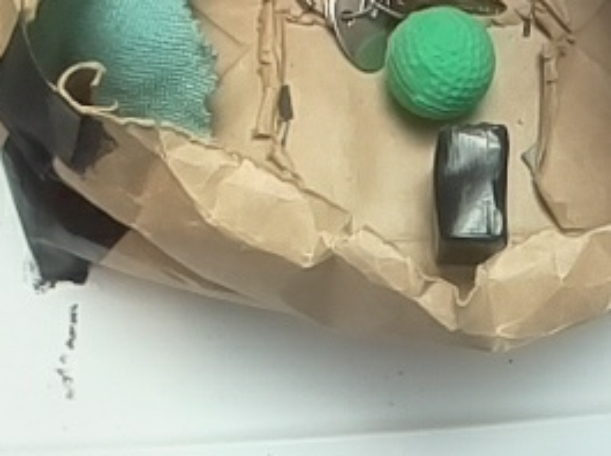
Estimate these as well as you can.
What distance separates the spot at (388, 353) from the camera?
Roughly 29 cm from the viewpoint.
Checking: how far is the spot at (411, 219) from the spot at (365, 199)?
The distance is about 2 cm.
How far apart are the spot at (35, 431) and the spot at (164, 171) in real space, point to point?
roughly 15 cm
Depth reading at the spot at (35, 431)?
I'd estimate 28 cm.
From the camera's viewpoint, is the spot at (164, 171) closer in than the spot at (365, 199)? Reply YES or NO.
YES
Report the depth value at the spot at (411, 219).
Approximately 30 cm.
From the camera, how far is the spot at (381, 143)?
31 cm from the camera.
